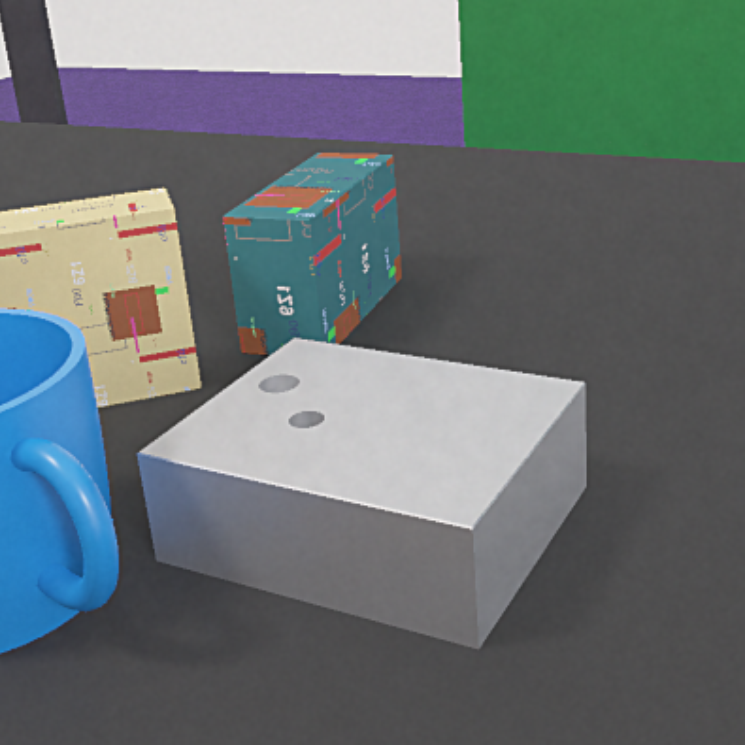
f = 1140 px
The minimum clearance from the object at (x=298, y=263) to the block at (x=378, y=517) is 2.7 in.
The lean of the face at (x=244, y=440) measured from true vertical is 90°.
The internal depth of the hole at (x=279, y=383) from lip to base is 0.2 in.
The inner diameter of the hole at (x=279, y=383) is 0.6 in.
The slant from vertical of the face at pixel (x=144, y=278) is 0°.
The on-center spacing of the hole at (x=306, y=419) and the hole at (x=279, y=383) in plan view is 1.3 in.
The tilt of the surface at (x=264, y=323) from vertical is 0°.
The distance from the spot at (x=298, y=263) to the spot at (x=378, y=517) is 8.1 in.
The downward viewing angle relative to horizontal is 25°.
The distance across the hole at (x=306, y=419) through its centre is 0.5 in.
